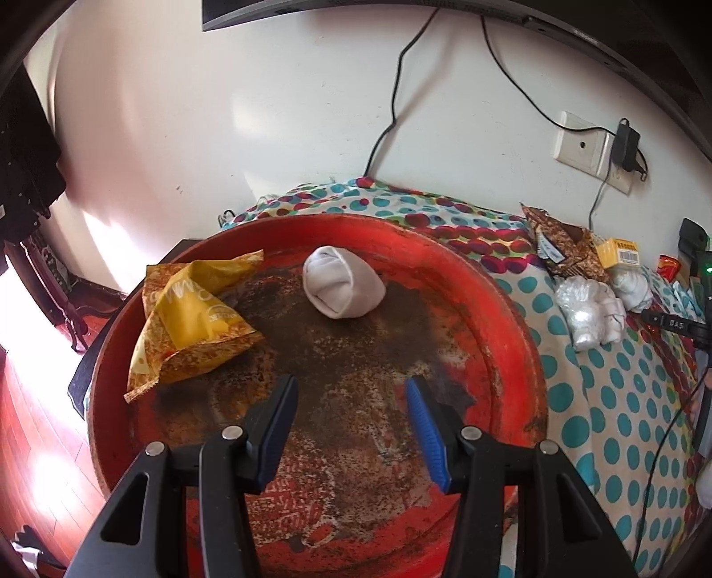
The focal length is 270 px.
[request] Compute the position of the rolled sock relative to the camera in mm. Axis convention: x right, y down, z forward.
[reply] (-6, -13, 201)
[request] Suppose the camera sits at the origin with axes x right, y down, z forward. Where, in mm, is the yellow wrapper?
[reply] (-95, 3, 149)
